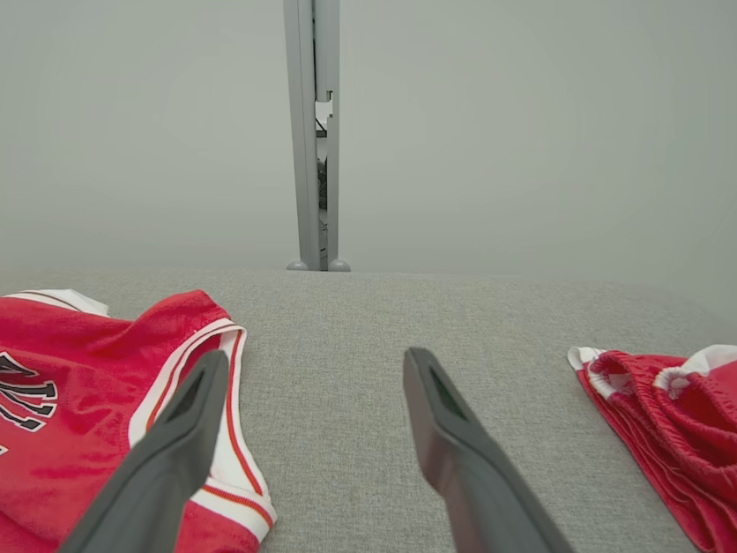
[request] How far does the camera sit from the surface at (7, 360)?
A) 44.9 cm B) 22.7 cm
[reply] B
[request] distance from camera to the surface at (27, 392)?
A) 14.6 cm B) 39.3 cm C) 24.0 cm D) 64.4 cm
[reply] C
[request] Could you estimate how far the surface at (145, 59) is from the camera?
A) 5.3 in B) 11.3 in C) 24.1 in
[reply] C
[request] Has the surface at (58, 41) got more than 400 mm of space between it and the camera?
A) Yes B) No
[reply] A
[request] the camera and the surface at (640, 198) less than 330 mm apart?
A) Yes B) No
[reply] B
